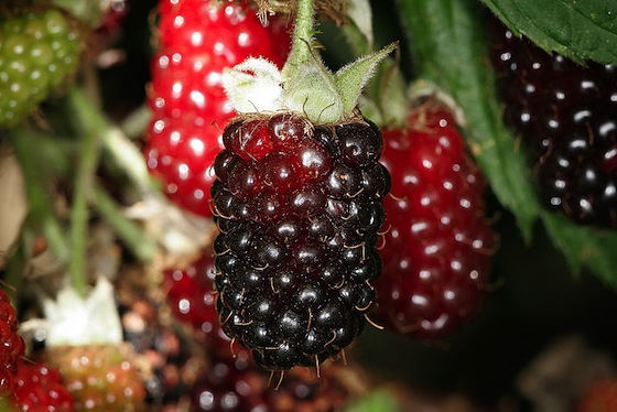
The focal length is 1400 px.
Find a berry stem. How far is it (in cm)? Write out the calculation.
Location: (82, 185)
Opposite edges: (79, 293), (86, 97)
Span in the image = sqrt((86 - 79)**2 + (293 - 97)**2) = 196 px
Physical span ~ 2.8 cm
Depth = focal length * physical span / span in the image = 1400 * 2.8 / 196 = 20.0 cm
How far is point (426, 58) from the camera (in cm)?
20.2
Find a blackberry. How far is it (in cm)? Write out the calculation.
Location: (298, 234)
Opposite edges: (289, 368), (302, 117)
Span in the image = sqrt((302 - 289)**2 + (368 - 117)**2) = 251 px
Physical span ~ 2.8 cm
Depth = focal length * physical span / span in the image = 1400 * 2.8 / 251 = 15.6 cm
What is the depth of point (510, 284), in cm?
25.8
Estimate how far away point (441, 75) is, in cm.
20.1
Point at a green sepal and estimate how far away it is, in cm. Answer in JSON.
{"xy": [358, 76], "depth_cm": 16.0}
